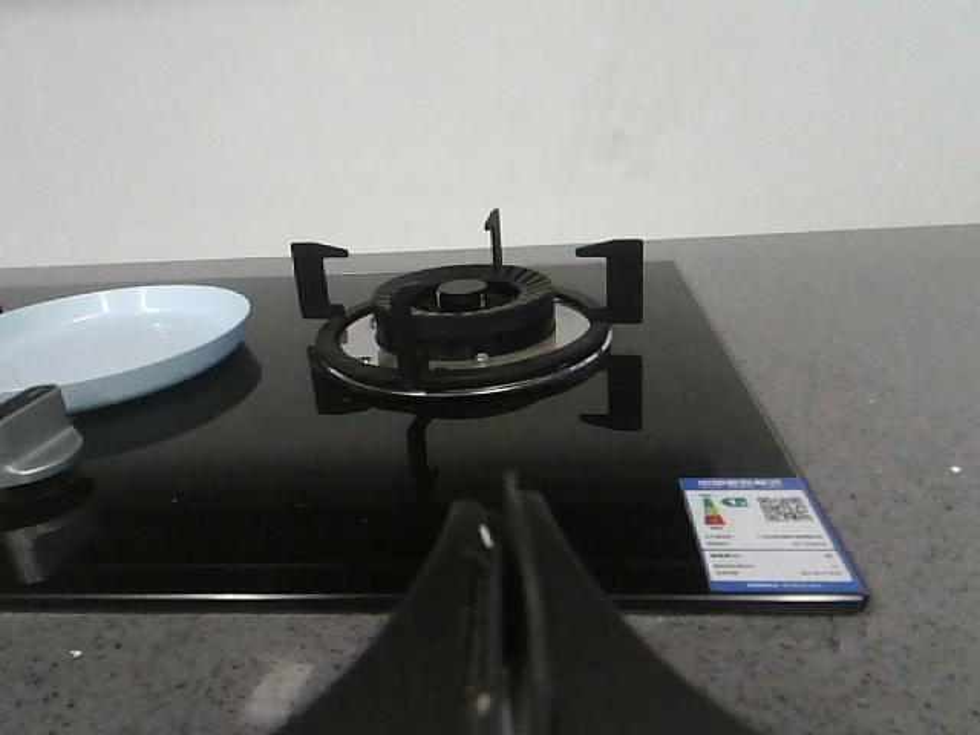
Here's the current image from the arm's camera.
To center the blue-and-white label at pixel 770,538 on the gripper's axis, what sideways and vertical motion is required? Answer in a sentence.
Shift 3.7 inches to the right and 3.1 inches down.
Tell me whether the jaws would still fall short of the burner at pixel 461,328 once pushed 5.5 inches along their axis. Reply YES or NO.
YES
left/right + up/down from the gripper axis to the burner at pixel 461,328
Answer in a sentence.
To line the gripper up with the burner at pixel 461,328 in its own frame, it should move 0.7 inches to the left and 2.4 inches down.
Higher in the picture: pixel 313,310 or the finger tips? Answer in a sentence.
In the picture, pixel 313,310 appears higher than the finger tips.
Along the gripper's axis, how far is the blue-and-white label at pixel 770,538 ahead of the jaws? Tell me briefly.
Approximately 4.8 inches.
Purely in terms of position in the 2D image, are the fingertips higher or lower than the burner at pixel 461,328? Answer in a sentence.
The fingertips are lower in the 2D image.
